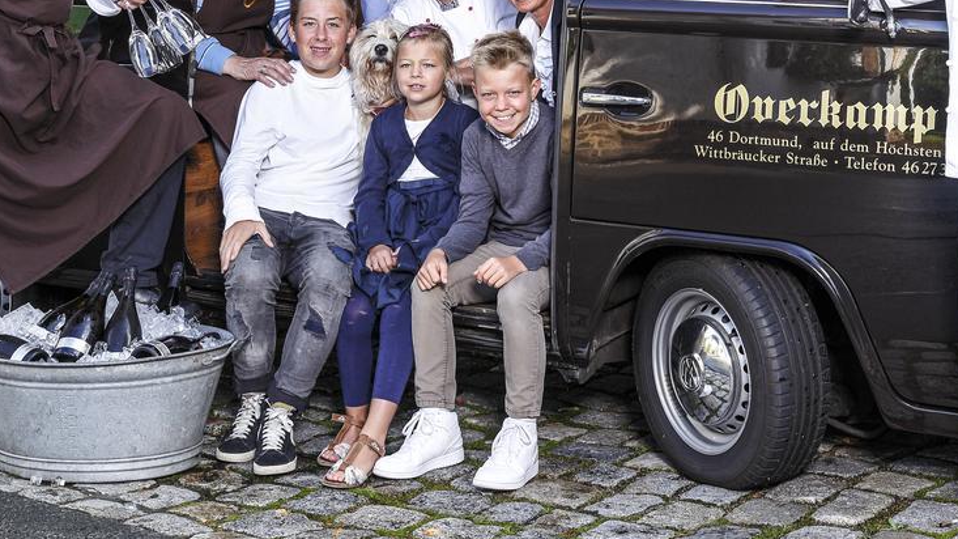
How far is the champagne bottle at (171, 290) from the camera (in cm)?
510.0
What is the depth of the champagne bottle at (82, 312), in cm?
486.3
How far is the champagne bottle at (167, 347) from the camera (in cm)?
483.6
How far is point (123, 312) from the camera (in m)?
4.84
